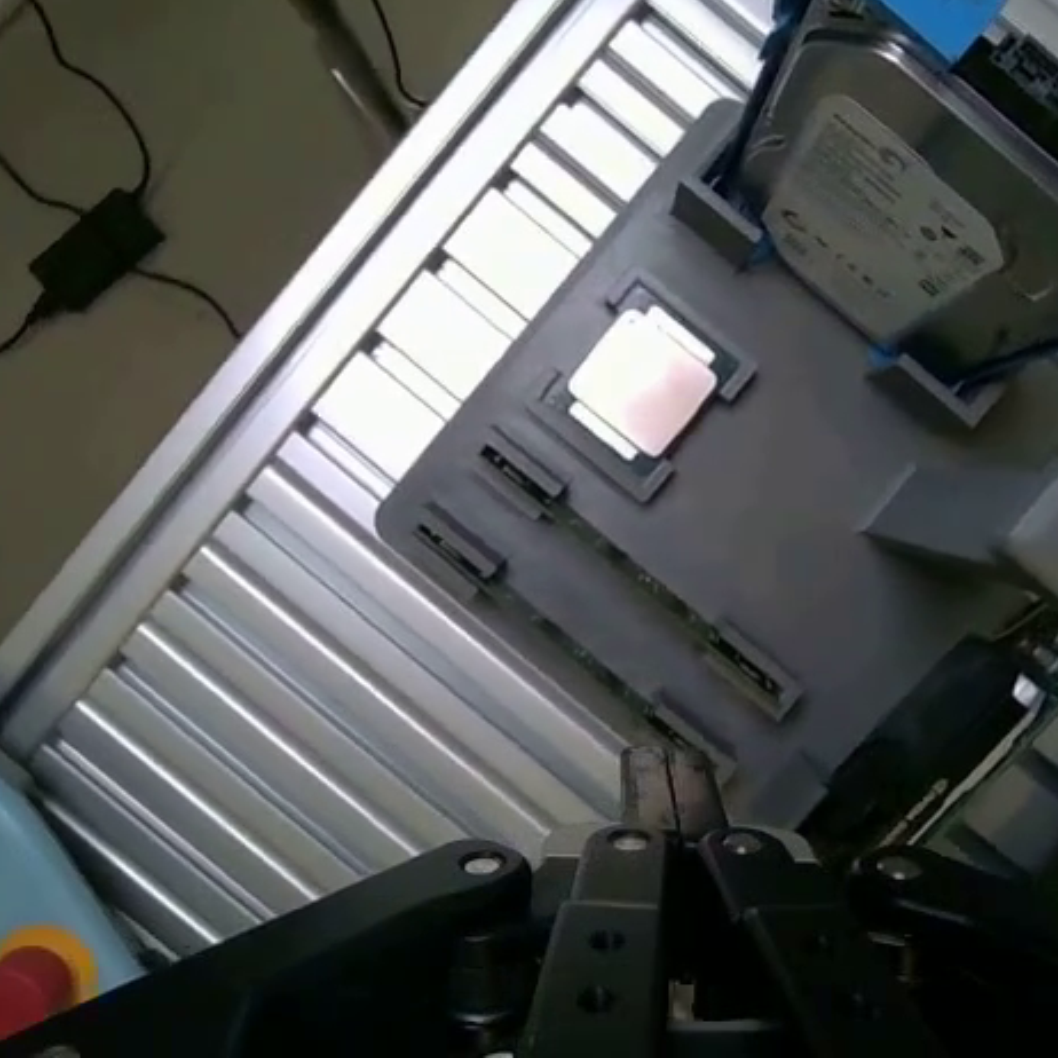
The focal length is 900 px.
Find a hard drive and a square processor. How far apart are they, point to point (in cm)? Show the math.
Hard drive: pixel (972, 209), depth ≈ 20.9 cm
Square processor: pixel (646, 376), depth ≈ 31.8 cm
Gap across the image ≈ 7.3 cm
Depth gap = 31.8 − 20.9 = 10.9 cm
Distance = √(gap across the image² + depth gap²) = √(7.3² + 10.9²) = 13.1 cm
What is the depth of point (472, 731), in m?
0.348
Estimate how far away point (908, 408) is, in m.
0.328
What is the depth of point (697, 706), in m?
0.336
